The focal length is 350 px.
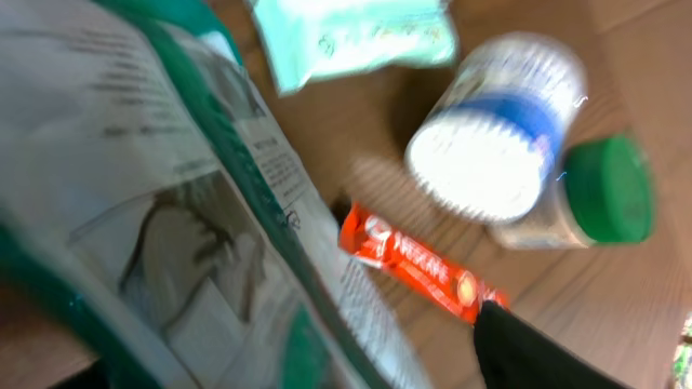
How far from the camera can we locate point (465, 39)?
0.931ft

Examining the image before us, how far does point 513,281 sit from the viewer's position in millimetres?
270

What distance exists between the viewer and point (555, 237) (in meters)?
0.223

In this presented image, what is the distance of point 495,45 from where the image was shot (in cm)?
21.3

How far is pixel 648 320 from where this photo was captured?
394mm

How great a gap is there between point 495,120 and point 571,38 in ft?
1.038

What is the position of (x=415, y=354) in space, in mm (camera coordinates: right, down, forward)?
(40, 96, 210)

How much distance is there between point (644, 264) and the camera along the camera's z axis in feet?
1.351

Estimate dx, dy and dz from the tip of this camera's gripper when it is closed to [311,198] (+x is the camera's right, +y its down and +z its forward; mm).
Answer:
(-18, -32, 83)

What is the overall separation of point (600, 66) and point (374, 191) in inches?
15.55

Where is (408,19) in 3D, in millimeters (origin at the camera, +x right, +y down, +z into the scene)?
(35, -103, 205)

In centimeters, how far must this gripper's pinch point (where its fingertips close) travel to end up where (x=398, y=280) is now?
12.2

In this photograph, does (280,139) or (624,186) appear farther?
(624,186)

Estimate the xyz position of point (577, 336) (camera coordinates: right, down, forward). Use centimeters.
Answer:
(20.4, 12.6, 30.9)

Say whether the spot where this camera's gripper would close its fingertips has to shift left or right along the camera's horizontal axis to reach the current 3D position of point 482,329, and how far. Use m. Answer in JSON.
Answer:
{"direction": "right", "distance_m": 0.032}

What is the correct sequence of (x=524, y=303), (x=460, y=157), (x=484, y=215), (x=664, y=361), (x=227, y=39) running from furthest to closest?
(x=664, y=361)
(x=524, y=303)
(x=484, y=215)
(x=460, y=157)
(x=227, y=39)

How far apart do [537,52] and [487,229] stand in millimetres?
124

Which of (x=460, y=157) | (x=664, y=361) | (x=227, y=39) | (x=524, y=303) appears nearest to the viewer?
(x=227, y=39)

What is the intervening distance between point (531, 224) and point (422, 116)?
0.333ft

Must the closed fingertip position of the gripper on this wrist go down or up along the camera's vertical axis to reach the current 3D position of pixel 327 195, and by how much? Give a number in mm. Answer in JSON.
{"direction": "up", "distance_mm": 34}

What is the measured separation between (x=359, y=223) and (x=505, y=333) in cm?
11.9

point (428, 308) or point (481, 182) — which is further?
point (428, 308)

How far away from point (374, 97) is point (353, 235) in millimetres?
91

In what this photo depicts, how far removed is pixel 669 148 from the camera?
442 mm

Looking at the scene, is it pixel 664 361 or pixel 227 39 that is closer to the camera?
pixel 227 39

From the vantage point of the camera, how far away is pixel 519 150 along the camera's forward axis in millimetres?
173

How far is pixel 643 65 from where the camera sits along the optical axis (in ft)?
1.380
